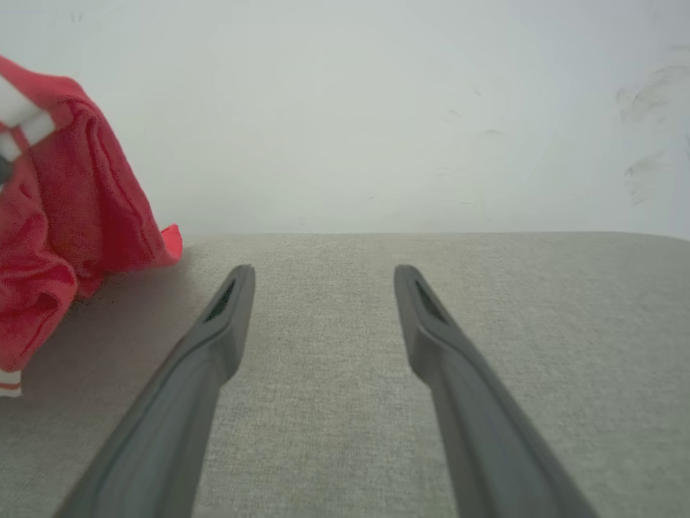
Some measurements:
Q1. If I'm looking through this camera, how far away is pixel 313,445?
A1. About 170mm.

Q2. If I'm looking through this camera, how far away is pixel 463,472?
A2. About 63mm.

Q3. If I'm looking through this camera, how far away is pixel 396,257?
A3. About 332mm.

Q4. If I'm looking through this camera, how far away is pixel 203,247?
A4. About 361mm.

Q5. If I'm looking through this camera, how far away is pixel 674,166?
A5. About 489mm.

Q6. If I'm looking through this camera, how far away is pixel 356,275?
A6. About 299mm.

